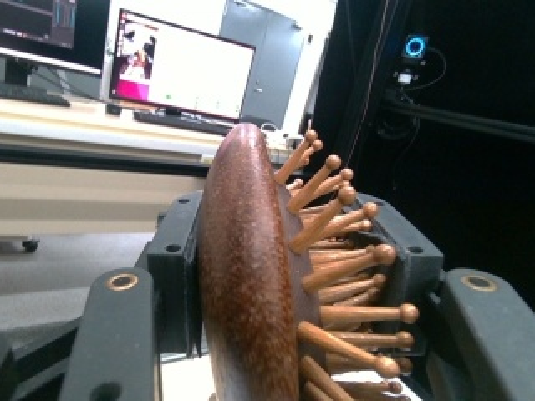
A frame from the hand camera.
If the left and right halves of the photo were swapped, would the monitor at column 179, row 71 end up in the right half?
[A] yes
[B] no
A
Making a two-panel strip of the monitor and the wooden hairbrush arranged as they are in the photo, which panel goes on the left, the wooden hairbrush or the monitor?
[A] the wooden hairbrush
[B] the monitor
B
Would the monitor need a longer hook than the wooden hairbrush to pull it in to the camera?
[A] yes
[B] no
A
